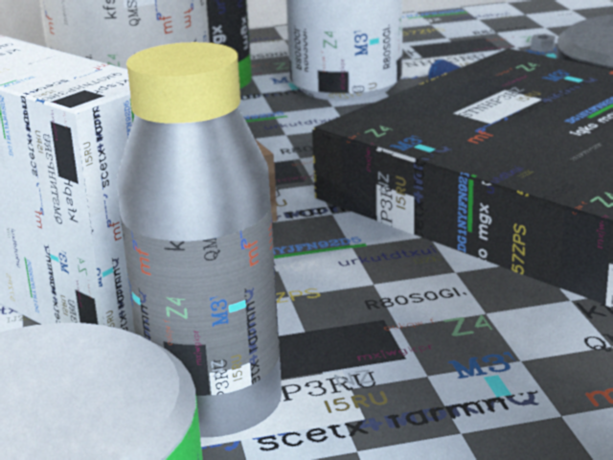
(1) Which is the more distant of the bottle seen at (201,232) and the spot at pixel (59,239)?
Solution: the spot at pixel (59,239)
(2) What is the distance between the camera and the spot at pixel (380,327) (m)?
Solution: 0.392 meters
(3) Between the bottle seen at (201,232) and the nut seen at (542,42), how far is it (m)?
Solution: 0.400 meters
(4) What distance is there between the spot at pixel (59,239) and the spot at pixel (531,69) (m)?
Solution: 0.256 meters
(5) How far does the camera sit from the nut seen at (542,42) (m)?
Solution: 0.657 meters
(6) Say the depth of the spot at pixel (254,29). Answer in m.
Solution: 0.726 meters
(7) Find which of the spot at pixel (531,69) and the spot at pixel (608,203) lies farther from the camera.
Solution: the spot at pixel (531,69)
